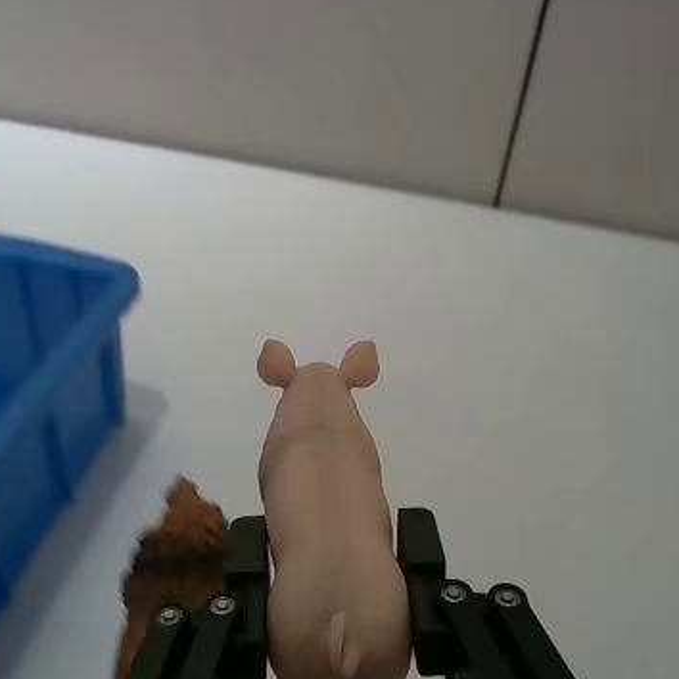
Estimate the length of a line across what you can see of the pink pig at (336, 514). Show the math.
Actual size ≈ 2.6 cm
Edges: (267, 519), (388, 512)
Apparent size = √((388 − 267)² + (519 − 512)²) = 121 px
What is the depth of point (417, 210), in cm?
51.8
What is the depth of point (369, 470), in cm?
16.8
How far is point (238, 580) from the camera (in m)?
0.15
